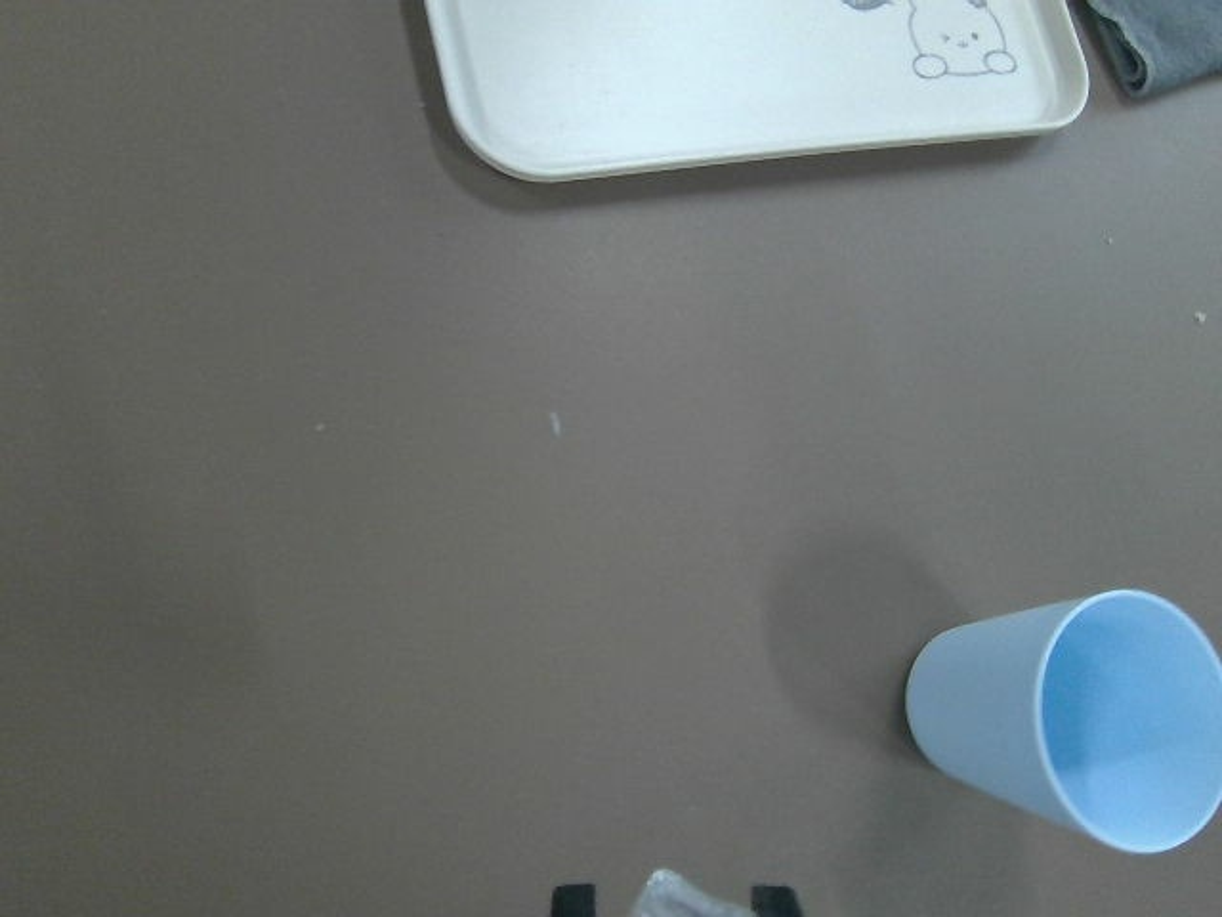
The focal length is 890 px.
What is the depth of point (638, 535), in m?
0.324
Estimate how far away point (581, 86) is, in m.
0.352
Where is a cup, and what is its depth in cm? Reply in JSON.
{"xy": [1075, 711], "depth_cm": 33.1}
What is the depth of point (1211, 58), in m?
0.448
